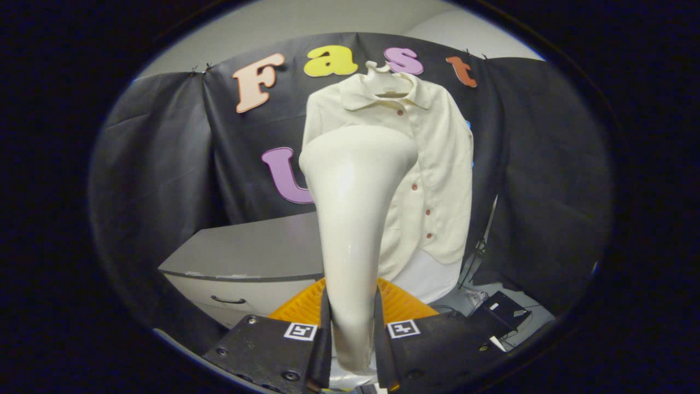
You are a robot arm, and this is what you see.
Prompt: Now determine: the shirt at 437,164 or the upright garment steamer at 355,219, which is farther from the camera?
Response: the shirt

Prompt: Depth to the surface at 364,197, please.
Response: roughly 4.1 in

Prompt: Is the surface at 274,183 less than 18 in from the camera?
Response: no

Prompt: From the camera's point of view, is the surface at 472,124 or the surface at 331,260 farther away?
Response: the surface at 472,124

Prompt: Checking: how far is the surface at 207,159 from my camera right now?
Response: roughly 21.2 in

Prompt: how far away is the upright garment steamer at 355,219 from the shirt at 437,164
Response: roughly 14.9 in

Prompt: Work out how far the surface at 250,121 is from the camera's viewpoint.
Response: roughly 23.1 in

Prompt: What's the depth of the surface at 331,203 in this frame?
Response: roughly 4.2 in

